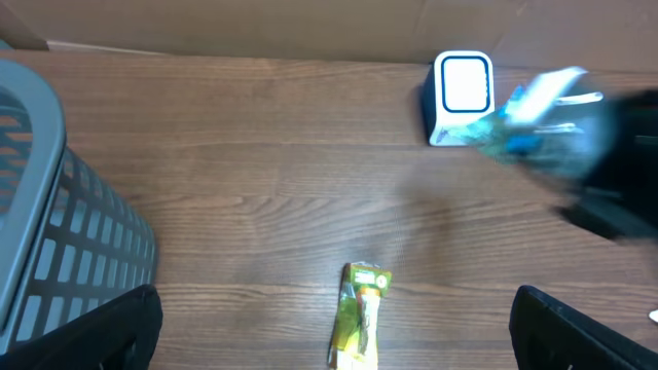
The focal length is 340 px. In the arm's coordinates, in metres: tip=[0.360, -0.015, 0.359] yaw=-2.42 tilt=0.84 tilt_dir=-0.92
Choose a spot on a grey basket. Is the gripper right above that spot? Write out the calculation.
Grey basket: at (78, 251)
Spot straight below the gripper: (308, 315)
Gap right in the picture: about -0.184 m
Gap up in the picture: about 0.043 m
Picture right, in the arm's axes = (cos(yaw), sin(yaw)) = (cos(-2.42), sin(-2.42)) = (-0.751, -0.661)
Picture up, in the arm's axes = (-sin(yaw), cos(yaw)) = (0.661, -0.751)
Move = gap right * picture right + gap up * picture up = -0.184 * (-0.751, -0.661) + 0.043 * (0.661, -0.751) = (0.167, 0.089) m
Target = tip + move = (0.360, -0.015) + (0.167, 0.089) = (0.527, 0.074) m
Distance to move = sqrt(0.167^2 + 0.089^2) = 0.189 m
Lined up (within 0.02 m)? 0.189 >= 0.02, so no
